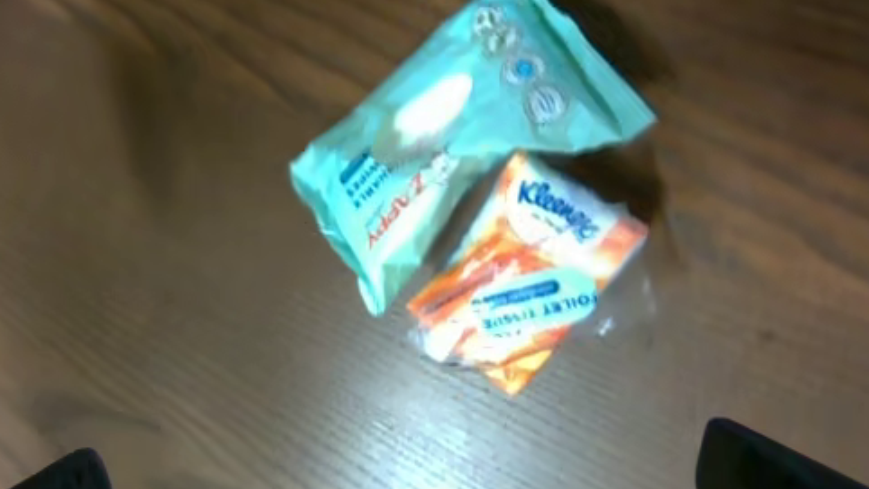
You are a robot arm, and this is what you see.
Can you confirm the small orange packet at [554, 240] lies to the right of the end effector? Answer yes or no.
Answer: yes
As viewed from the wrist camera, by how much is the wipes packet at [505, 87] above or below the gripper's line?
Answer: up by 4.7 cm
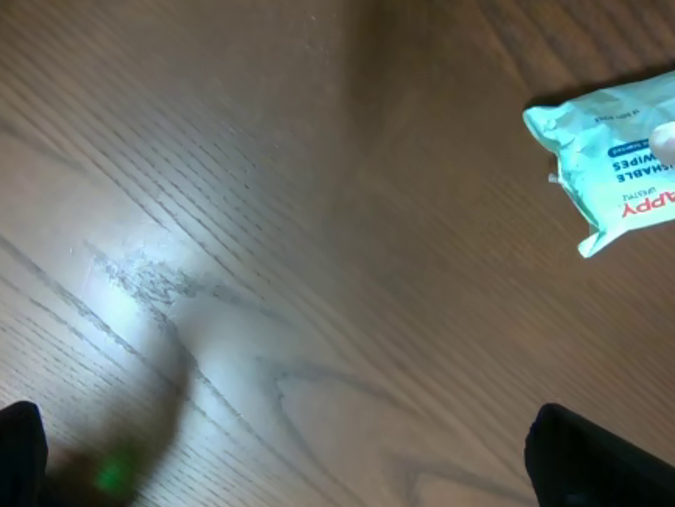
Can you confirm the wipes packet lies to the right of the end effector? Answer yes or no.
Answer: yes
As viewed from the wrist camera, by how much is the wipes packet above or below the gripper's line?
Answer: up by 1.4 cm
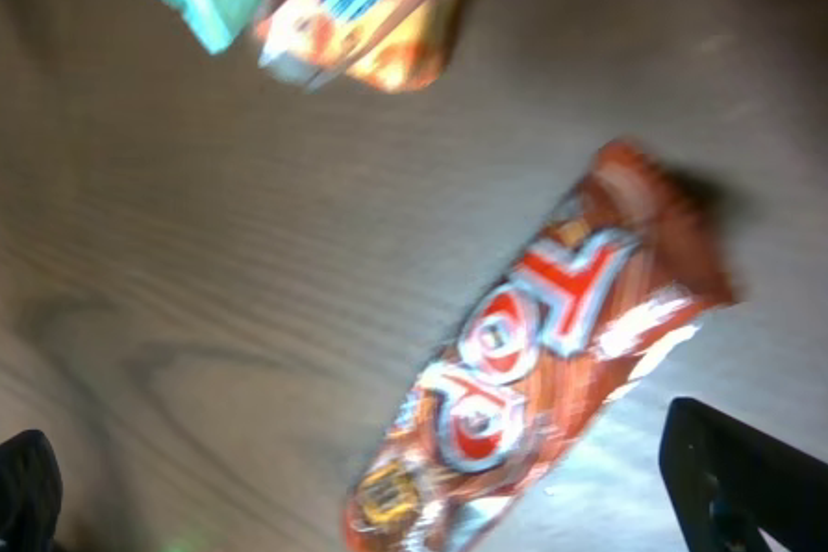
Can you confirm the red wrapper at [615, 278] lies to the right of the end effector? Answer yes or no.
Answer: yes
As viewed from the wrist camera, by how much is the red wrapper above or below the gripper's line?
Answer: up by 0.4 cm
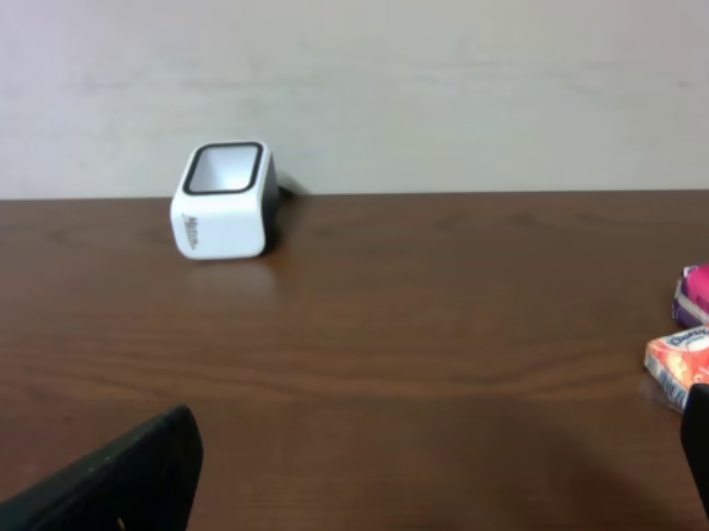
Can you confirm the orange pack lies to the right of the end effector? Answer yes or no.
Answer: yes
